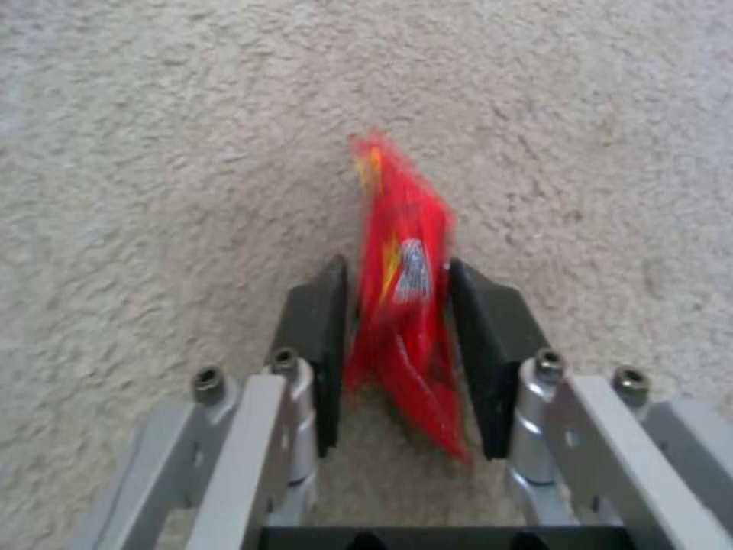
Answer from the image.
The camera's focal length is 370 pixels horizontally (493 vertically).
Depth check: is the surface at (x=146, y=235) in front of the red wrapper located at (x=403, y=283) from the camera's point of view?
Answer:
no
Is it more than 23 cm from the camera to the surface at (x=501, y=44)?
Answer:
no
